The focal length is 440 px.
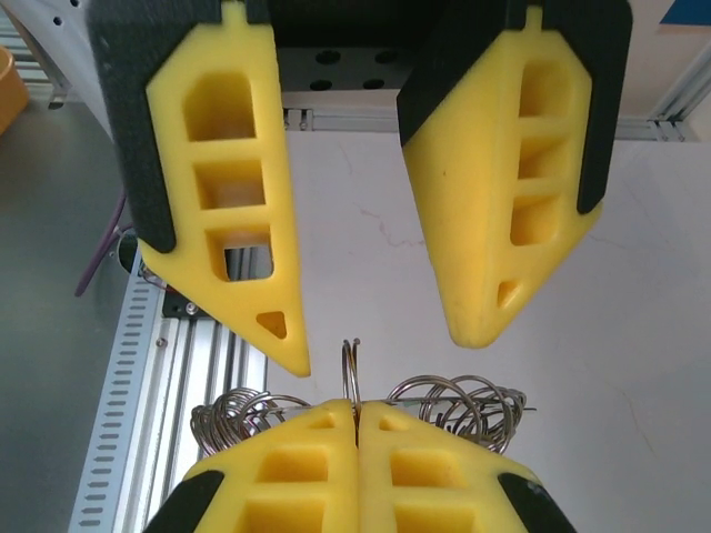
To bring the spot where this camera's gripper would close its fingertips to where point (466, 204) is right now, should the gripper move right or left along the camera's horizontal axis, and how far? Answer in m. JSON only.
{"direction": "right", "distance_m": 0.023}

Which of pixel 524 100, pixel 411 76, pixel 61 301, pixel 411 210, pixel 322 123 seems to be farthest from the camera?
pixel 322 123

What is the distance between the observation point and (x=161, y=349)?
48.8cm

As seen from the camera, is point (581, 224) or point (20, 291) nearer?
point (581, 224)

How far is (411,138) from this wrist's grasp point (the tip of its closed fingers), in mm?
76

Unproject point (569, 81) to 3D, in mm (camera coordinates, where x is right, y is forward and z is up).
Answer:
(40, 80, 34)

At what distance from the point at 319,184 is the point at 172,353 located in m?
0.292

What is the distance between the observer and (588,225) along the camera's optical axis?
3.53 inches

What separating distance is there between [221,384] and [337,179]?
31.7 centimetres

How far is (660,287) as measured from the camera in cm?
57.1

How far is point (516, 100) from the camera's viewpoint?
7.9 centimetres

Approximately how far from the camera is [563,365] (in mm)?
510

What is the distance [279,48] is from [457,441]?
0.096 metres

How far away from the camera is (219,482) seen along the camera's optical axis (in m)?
0.061

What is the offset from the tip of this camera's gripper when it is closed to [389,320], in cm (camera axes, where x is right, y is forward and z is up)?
(4.2, 42.9, -3.1)

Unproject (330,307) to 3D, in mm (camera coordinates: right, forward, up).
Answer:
(-27, 526, -49)

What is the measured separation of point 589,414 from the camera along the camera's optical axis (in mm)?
484

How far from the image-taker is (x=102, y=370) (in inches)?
18.57

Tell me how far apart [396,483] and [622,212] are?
2.257ft

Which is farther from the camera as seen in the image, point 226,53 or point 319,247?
point 319,247

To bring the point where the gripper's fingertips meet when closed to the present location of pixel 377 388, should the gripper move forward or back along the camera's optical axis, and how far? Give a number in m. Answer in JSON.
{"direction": "forward", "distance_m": 0.389}

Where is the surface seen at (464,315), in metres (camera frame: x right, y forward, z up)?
(0.025, 0.097, -0.011)

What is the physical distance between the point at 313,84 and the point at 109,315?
47.7 centimetres

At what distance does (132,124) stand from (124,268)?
527 millimetres

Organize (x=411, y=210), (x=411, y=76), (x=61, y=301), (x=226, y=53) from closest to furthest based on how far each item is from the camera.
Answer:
1. (x=226, y=53)
2. (x=411, y=76)
3. (x=61, y=301)
4. (x=411, y=210)

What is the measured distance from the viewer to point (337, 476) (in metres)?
0.063

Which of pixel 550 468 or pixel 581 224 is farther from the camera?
pixel 550 468
